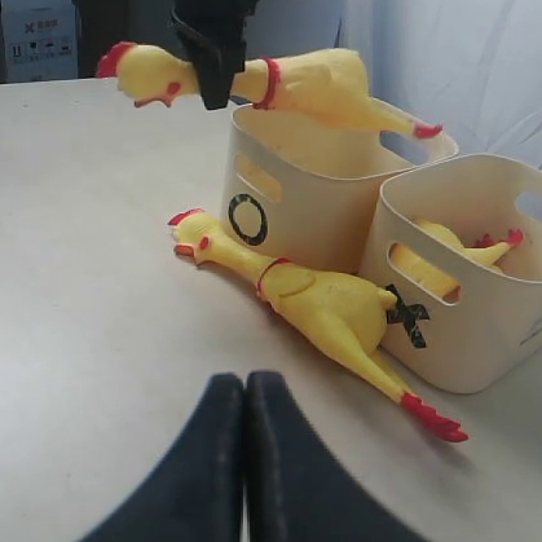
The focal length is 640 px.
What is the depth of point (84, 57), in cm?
195.3
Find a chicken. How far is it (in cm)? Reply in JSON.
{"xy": [338, 311], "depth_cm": 54.5}
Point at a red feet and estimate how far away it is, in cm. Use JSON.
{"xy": [444, 427], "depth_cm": 49.4}
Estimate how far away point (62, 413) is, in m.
0.49
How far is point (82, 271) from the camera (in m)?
0.64
